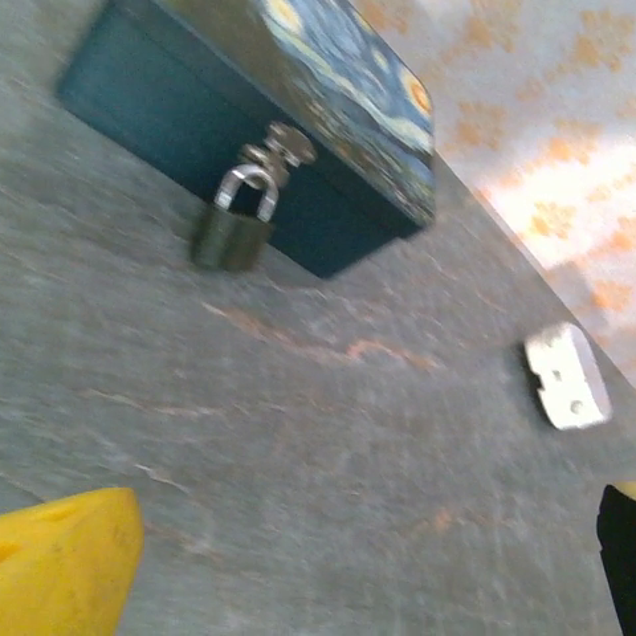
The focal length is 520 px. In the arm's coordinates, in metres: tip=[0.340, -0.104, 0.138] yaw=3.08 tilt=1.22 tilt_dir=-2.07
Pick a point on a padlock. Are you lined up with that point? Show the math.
Padlock: at (229, 239)
Spot straight below the gripper: (72, 570)
Error right in the image ≈ 0.022 m
Error up in the image ≈ 0.139 m
Image right, in the arm's axes = (cos(yaw), sin(yaw)) = (cos(3.08), sin(3.08)) = (-0.998, 0.062)
Image up, in the arm's axes = (-sin(yaw), cos(yaw)) = (-0.062, -0.998)
Move = error right × image right + error up × image up = 0.022 × (-0.998, 0.062) + 0.139 × (-0.062, -0.998) = (-0.031, -0.137) m
Target = tip + move = (0.340, -0.104) + (-0.031, -0.137) = (0.309, -0.241) m
Length of the move = √((-0.031)² + (-0.137)²) = 0.140 m
Lined up (within 0.02 m)? 0.140 ≥ 0.02, so no
